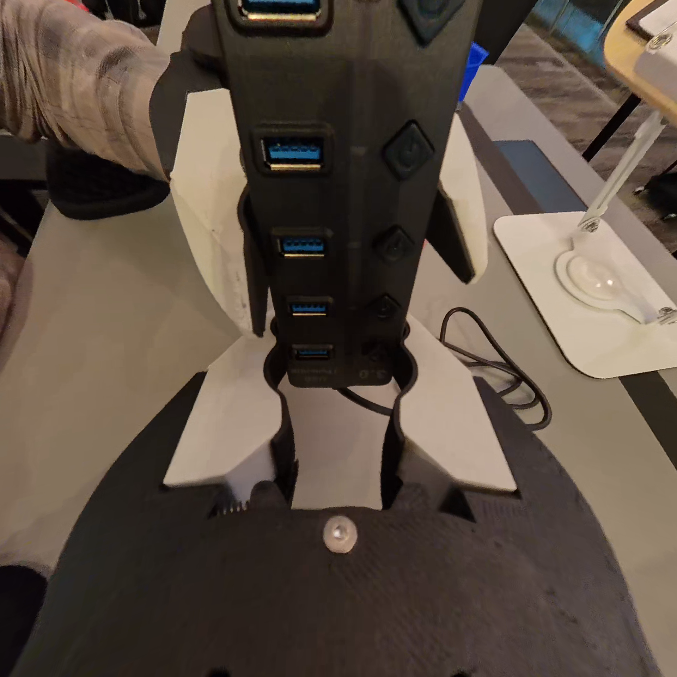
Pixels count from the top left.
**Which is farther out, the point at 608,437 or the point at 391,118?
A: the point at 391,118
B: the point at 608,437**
B

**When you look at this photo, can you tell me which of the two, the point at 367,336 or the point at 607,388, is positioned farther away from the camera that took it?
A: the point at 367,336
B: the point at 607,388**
B

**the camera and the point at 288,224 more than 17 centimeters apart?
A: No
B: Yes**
A

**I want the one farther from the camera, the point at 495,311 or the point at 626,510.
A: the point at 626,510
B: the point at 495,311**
B

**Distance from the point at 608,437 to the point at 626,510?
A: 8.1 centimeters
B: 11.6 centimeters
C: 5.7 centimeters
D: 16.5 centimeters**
C

